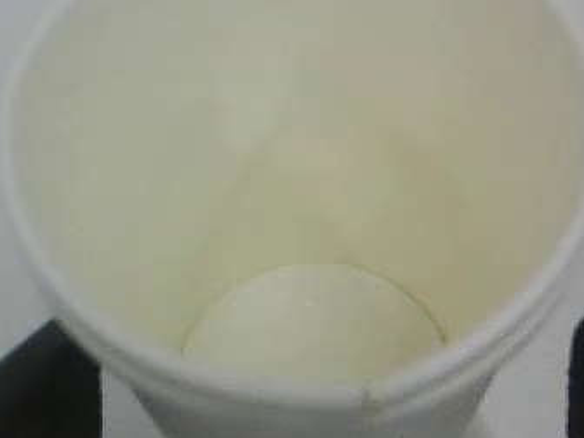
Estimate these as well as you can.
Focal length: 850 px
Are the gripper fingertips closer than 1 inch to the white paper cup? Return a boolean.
False
